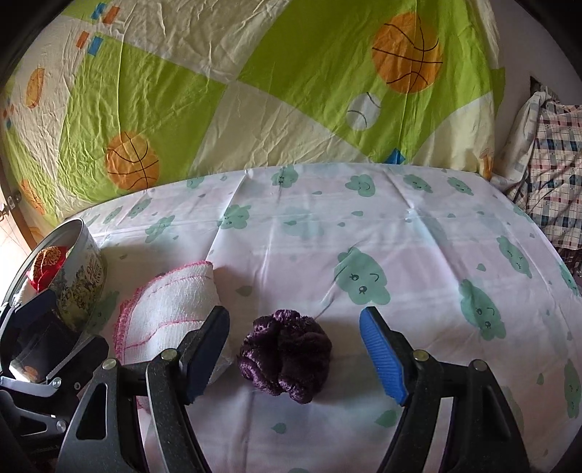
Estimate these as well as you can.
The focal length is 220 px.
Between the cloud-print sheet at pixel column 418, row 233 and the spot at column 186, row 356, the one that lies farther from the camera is the cloud-print sheet at pixel column 418, row 233.
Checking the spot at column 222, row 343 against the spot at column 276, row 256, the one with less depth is the spot at column 222, row 343.
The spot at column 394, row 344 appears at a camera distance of 0.079 meters.
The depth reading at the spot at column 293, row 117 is 0.327 meters.
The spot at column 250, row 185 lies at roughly 0.335 meters from the camera.
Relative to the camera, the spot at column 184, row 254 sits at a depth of 0.228 meters.
